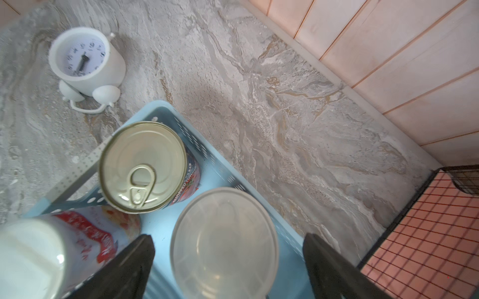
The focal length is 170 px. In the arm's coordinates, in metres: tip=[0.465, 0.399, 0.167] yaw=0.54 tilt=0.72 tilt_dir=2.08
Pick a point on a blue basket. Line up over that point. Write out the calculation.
Blue basket: at (292, 285)
Going straight down, the gripper lands at: (231, 241)
Gap right in the image ≈ 0.086 m
Gap up in the image ≈ -0.083 m
Image right, in the arm's axes = (cos(yaw), sin(yaw)) = (cos(0.54), sin(0.54)) = (0.858, 0.514)
Image up, in the arm's axes = (-sin(yaw), cos(yaw)) = (-0.514, 0.858)
Move = gap right * image right + gap up * image up = 0.086 * (0.858, 0.514) + (-0.083) * (-0.514, 0.858) = (0.116, -0.027) m
Goal = tip + move = (0.465, 0.399) + (0.116, -0.027) = (0.581, 0.372) m
Length of the move = sqrt(0.116^2 + (-0.027)^2) = 0.119 m
Lined up before moving (within 0.02 m)? 0.119 >= 0.02, so no
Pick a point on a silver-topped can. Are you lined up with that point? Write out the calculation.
Silver-topped can: at (148, 171)
Going straight down, the gripper lands at: (231, 241)
Gap right in the image ≈ -0.071 m
Gap up in the image ≈ 0.043 m
Image right, in the arm's axes = (cos(yaw), sin(yaw)) = (cos(0.54), sin(0.54)) = (0.858, 0.514)
Image up, in the arm's axes = (-sin(yaw), cos(yaw)) = (-0.514, 0.858)
Move = gap right * image right + gap up * image up = -0.071 * (0.858, 0.514) + 0.043 * (-0.514, 0.858) = (-0.083, 0.000) m
Goal = tip + move = (0.465, 0.399) + (-0.083, 0.000) = (0.382, 0.399) m
Length of the move = sqrt((-0.083)^2 + 0.000^2) = 0.083 m
Lined up (within 0.02 m)? 0.083 >= 0.02, so no
